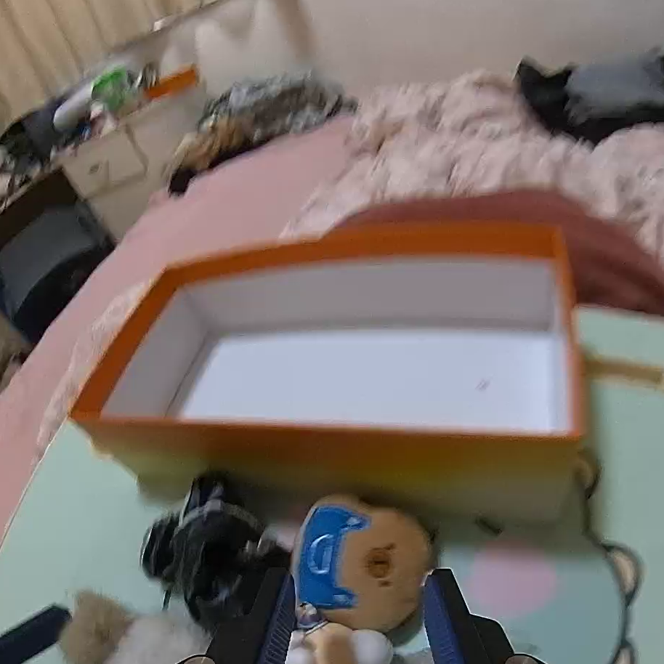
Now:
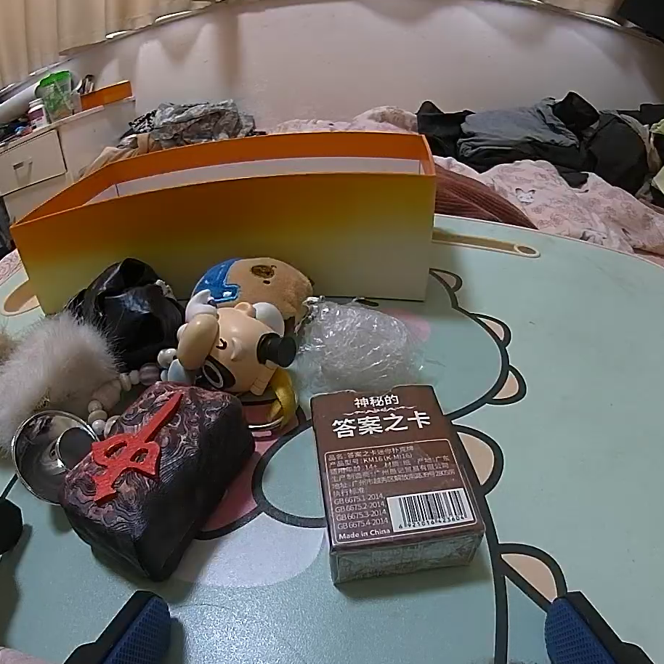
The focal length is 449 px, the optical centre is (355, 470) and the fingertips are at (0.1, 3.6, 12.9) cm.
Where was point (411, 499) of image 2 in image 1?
out of view
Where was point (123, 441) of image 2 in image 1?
out of view
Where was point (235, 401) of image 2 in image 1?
out of view
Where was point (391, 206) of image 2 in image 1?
[525, 457]
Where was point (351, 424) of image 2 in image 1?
out of view
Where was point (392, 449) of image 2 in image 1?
out of view
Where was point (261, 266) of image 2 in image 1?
[377, 549]
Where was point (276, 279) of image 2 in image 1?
[395, 574]
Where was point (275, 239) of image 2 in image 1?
[389, 471]
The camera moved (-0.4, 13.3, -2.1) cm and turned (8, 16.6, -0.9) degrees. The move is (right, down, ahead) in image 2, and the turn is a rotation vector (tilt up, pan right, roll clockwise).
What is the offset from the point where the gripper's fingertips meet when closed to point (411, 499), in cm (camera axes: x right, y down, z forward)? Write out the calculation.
In image 1: out of view, so can't triangulate
Estimated depth ≈ 11.3 cm
Right of the camera = (x - centre x) × depth / focal length = (411 - 355) × 11.3 / 449 = 1.4 cm
Down from the camera = (y - centre y) × depth / focal length = (499 - 470) × 11.3 / 449 = 0.7 cm
Offset = (right, down, depth) - fingertips = (1.4, 0.7, 11.3) - (0.1, 3.6, 12.9) = (1.3, -2.9, -1.6) cm
Between the fingers? no
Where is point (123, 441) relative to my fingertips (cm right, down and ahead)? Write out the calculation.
In image 1: out of view, so can't triangulate
Estimated depth ≈ 11.6 cm
Right of the camera ≈ -6.6 cm
Down from the camera ≈ -0.8 cm
Offset = (right, down, depth) - fingertips = (-6.6, -0.8, 11.6) - (0.1, 3.6, 12.9) = (-6.7, -4.4, -1.3) cm
Between the fingers? no
